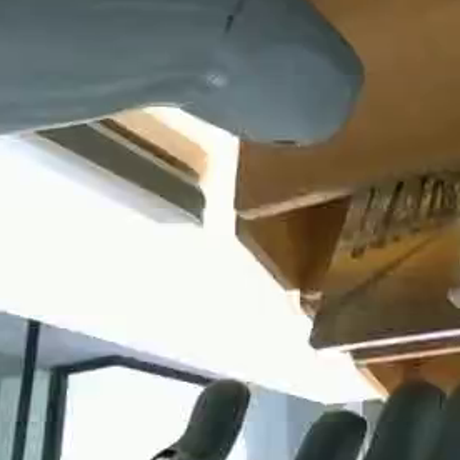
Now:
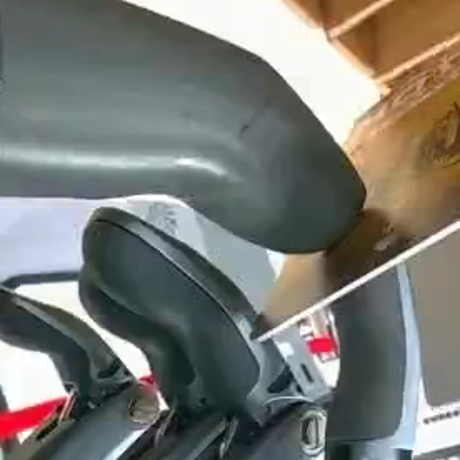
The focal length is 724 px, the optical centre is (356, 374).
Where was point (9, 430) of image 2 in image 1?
out of view
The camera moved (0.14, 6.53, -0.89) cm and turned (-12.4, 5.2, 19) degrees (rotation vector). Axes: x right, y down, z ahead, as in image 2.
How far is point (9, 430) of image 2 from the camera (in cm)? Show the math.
Same point in image 1: out of view, so can't triangulate
Estimated depth ≈ 128.4 cm
